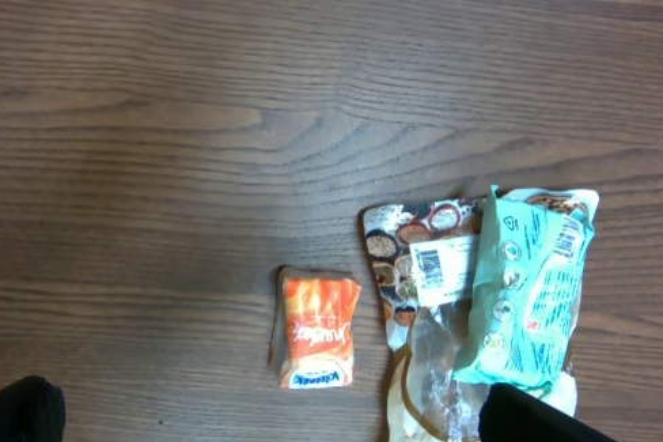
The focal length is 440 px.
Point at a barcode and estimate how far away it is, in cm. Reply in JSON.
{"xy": [569, 233], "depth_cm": 27.0}
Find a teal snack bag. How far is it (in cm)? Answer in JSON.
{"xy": [535, 230], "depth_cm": 26.2}
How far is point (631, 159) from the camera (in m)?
0.306
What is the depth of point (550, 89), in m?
0.295
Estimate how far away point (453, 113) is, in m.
0.293
